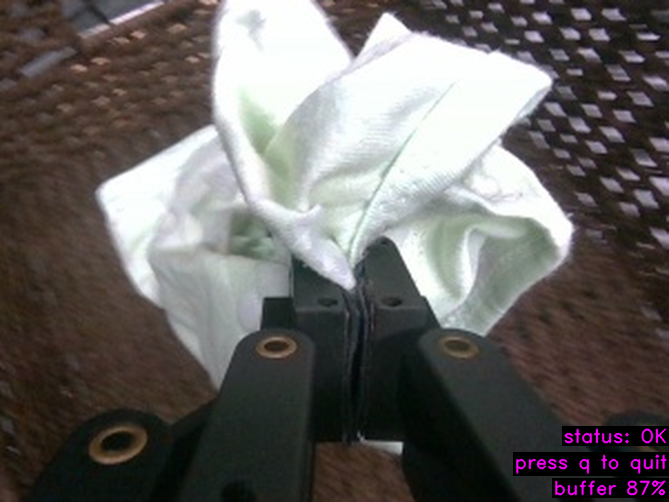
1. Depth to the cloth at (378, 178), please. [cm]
9.7 centimetres.
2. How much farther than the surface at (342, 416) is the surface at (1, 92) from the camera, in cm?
12.0 centimetres.
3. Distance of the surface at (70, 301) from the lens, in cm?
23.1 centimetres.
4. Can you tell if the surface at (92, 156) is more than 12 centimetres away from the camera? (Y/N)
Y.
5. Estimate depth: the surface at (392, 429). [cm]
8.6 centimetres.
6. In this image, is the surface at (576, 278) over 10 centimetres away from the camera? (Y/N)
Y.
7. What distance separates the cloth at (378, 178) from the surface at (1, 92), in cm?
19.9 centimetres.
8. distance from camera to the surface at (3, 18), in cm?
18.0 centimetres.
